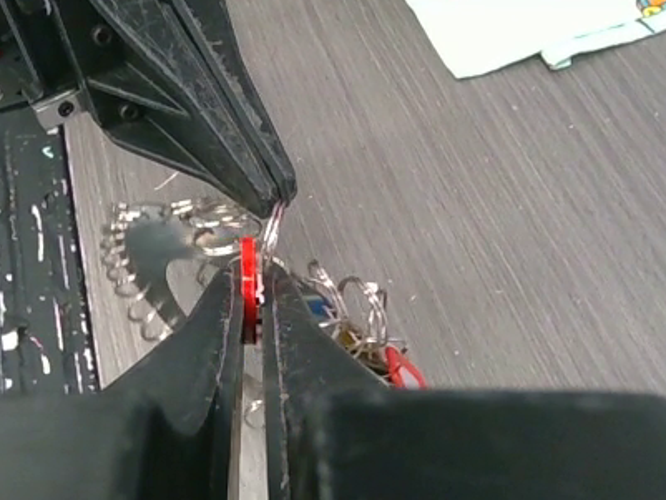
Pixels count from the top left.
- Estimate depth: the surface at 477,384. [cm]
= 41.8
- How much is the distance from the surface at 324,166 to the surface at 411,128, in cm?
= 7.3
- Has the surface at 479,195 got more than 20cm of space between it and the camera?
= yes
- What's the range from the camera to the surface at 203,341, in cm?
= 9.9
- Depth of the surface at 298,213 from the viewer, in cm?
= 47.2
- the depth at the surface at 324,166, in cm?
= 48.9
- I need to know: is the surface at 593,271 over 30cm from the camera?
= yes
